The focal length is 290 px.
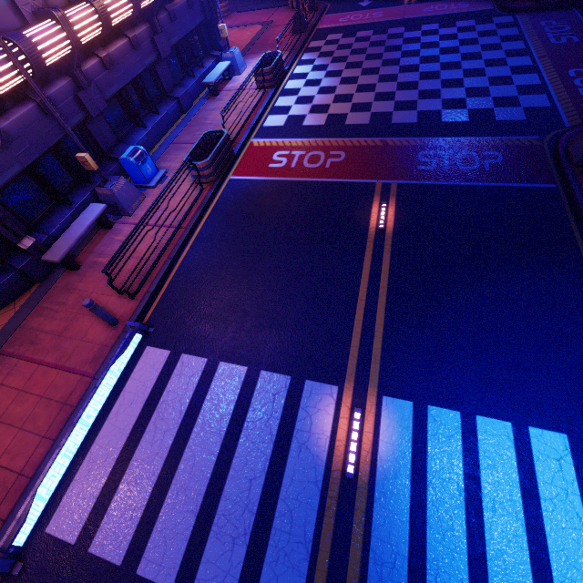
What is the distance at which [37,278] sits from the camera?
893 cm

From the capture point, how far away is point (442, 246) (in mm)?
7793

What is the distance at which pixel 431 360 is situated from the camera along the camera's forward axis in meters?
6.16

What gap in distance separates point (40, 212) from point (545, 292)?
1454 centimetres

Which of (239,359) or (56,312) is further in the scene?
(56,312)

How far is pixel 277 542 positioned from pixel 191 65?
2015 cm

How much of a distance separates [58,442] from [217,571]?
4.19 m

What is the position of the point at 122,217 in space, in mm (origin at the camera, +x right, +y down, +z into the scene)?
(-6005, -2638, 10359)

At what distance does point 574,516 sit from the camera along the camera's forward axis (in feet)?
14.8

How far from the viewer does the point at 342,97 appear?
13.4 m

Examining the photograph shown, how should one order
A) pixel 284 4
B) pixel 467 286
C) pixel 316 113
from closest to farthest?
pixel 467 286
pixel 316 113
pixel 284 4

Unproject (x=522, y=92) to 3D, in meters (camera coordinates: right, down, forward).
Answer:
(9.04, -7.79, 11.41)

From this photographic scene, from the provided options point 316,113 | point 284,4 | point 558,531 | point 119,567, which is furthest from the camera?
point 284,4

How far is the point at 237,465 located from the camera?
5.58 metres

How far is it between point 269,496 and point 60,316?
7346 millimetres

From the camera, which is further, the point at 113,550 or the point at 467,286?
the point at 467,286

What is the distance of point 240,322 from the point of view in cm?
738

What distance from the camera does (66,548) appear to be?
5246 millimetres

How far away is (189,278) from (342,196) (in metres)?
5.48

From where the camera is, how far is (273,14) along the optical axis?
22.3 m

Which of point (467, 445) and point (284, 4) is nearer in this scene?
point (467, 445)

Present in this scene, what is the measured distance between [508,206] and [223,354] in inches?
346

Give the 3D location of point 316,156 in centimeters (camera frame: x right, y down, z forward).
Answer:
(95, -513, 1105)
